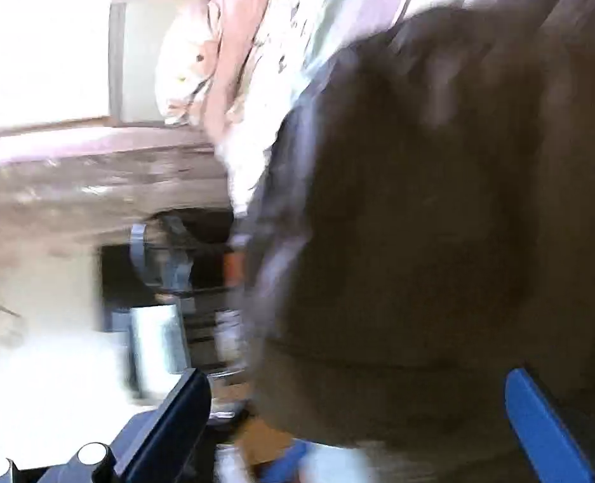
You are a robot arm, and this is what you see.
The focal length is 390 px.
Guess how far the surface at x=43, y=218 is from the lens. Round it. 1.7 meters
Distance, the surface at x=93, y=117 to the surface at x=122, y=224? Round it. 0.6 meters
please estimate depth for the surface at x=185, y=291
Round it. 1.7 meters
What's the camera depth reading for the surface at x=263, y=141? Round it. 1.0 meters
How far off is the surface at x=189, y=211 from whoever took this picture? Round it. 1.8 meters
Estimate the true distance between the surface at x=189, y=211 and the surface at x=263, y=141. Round it. 1.0 meters
How far is the surface at x=282, y=23 from the surface at x=185, y=291? Round it. 1.2 meters
Which sits in front relative to the camera, the surface at x=282, y=23 or the surface at x=122, y=224? The surface at x=282, y=23
